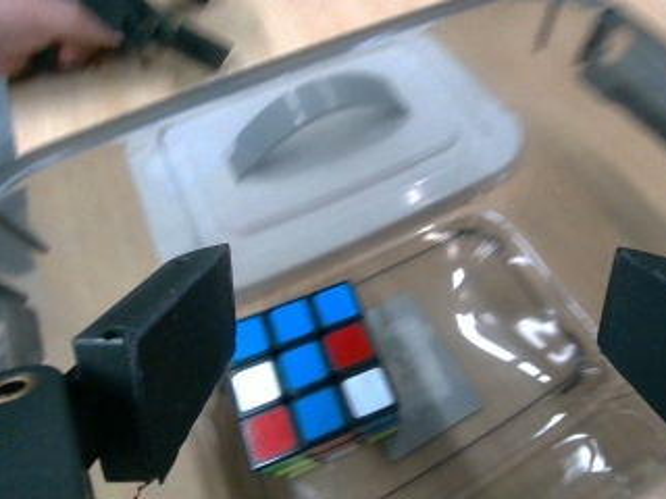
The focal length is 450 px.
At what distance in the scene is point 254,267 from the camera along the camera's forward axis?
0.845 ft

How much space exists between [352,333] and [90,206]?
0.203 metres

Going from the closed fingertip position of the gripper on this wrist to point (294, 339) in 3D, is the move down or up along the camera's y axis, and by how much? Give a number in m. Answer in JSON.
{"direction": "down", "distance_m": 0.029}

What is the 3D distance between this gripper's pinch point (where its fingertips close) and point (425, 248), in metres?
0.154

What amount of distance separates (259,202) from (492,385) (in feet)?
0.560

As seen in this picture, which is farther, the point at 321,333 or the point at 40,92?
the point at 40,92

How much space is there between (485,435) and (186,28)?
1.046ft

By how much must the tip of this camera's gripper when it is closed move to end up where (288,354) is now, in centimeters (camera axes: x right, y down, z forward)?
(-3.5, 3.4, 6.4)

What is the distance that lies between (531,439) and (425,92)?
23.9 cm

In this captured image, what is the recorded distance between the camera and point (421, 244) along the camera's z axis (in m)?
0.262

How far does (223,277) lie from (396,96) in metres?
0.273

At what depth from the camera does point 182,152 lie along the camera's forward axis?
30.6 centimetres

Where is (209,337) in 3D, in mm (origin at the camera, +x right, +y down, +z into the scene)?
(-22, 16, 82)

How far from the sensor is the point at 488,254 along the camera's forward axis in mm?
255

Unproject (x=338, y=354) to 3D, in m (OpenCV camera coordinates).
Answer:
(0.002, 0.040, 0.173)

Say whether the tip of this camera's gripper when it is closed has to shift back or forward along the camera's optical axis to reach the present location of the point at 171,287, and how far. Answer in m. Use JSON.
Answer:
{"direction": "back", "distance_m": 0.036}

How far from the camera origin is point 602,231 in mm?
255

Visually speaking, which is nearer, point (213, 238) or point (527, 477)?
point (527, 477)

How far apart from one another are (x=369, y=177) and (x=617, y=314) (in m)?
0.218

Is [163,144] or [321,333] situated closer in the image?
[321,333]

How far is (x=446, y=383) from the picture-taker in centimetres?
22.1

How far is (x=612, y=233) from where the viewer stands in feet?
0.832

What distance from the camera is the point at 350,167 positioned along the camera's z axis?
29.6cm

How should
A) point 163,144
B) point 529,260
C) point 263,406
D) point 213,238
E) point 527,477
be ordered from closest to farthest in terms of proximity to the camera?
point 263,406, point 527,477, point 529,260, point 213,238, point 163,144

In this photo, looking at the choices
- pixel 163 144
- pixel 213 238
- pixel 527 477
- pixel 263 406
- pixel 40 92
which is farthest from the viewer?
pixel 40 92

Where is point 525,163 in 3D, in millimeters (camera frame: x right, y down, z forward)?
(126, -57, 286)

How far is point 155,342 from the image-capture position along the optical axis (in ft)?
0.217
